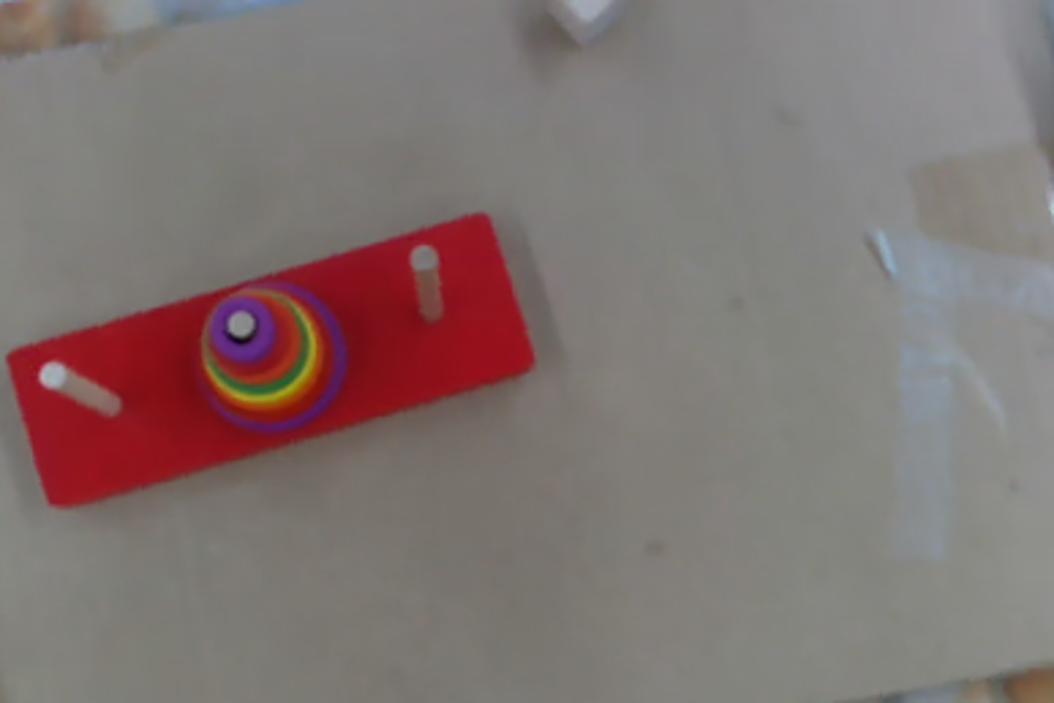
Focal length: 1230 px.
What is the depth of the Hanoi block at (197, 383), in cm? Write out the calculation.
True size ~ 17.6 cm
Edge pixels: (29, 433), (510, 291)
Size in the image = sqrt((510 - 29)**2 + (433 - 291)**2) = 502 px
Depth = focal length * true size / size in the image = 1230 * 17.6 / 502 = 43.1 cm
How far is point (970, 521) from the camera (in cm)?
44.2
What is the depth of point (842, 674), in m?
0.438
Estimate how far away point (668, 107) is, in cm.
45.5
